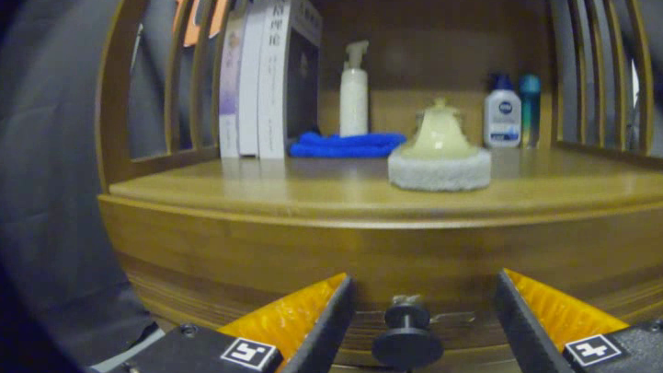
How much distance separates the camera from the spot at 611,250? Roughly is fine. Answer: 11 centimetres
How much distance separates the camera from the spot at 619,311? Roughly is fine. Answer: 12 centimetres
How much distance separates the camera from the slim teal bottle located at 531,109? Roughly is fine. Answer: 43 centimetres
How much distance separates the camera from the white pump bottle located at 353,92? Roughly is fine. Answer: 48 centimetres
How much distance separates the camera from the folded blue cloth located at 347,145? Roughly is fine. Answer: 40 centimetres
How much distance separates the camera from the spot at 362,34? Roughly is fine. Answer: 52 centimetres
